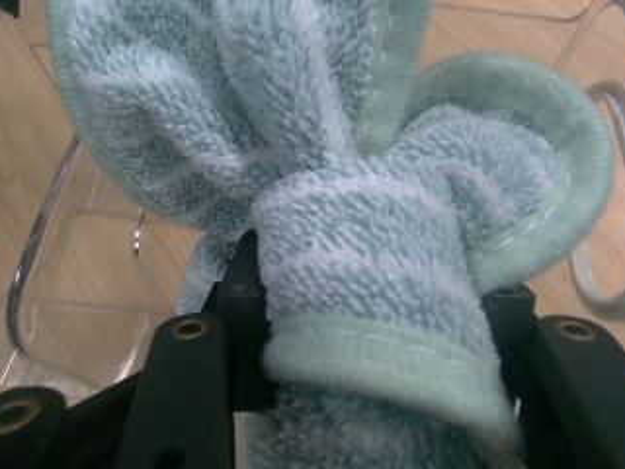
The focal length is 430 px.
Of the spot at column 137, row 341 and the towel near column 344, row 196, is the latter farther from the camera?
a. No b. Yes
a
